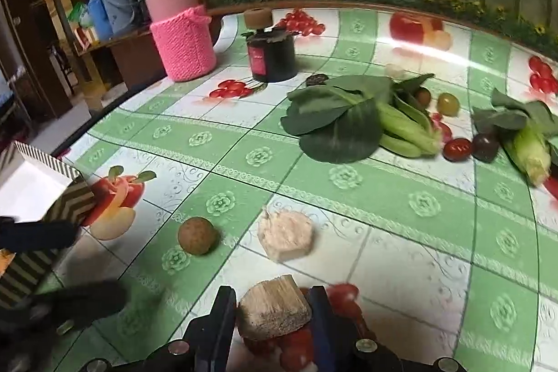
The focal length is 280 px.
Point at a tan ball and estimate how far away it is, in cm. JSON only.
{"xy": [198, 236], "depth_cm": 15.3}
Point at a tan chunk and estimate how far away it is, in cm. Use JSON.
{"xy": [273, 308], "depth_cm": 9.9}
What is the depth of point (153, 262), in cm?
16.6
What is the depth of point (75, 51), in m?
1.374
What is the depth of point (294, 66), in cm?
30.1
